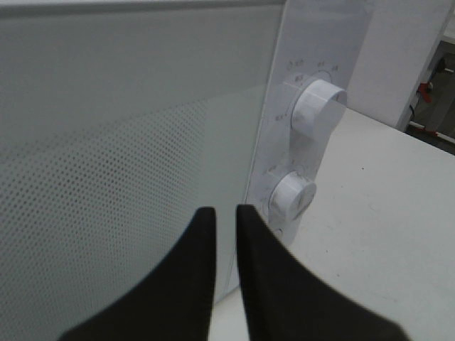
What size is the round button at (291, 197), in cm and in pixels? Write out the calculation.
Real size ≈ 3.2 cm
Endpoints: (279, 215), (304, 178)
Apparent size = sqrt((304 - 279)^2 + (215 - 178)^2) = 45 px
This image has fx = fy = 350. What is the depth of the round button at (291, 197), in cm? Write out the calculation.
Distance from the camera = focal length * real size / apparent size = 350 * 3.2 / 45 = 24.9 cm
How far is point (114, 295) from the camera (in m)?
0.179
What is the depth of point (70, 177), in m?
0.128
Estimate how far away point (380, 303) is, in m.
0.330
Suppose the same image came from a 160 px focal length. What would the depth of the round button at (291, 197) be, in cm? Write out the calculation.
Distance from the camera = focal length * real size / apparent size = 160 * 3.2 / 45 = 11.4 cm
